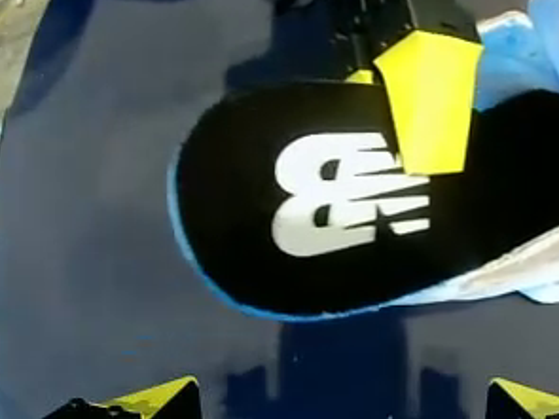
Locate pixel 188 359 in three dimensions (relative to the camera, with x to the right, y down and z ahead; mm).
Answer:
(-55, 85, 217)

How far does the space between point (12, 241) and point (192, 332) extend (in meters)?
0.172

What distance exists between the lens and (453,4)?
0.308ft

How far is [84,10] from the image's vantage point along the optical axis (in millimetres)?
307

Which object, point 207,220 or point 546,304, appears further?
point 546,304

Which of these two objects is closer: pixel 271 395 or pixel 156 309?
pixel 271 395

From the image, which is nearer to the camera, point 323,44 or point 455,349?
point 455,349

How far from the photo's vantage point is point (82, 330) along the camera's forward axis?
0.765ft

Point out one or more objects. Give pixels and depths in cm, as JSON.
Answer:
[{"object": "insole", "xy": [319, 220], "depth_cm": 9.5}]

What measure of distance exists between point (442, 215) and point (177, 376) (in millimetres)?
182

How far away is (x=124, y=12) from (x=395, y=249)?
31.1cm

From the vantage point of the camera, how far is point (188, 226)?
0.278 ft

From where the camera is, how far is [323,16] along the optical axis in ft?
0.839

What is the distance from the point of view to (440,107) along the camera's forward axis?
3.82 inches

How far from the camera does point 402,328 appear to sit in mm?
199

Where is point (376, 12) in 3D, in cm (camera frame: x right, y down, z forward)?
(2.7, -6.0, 10.8)

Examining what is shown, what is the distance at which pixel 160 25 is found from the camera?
0.280 m

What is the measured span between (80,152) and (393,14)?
0.796ft
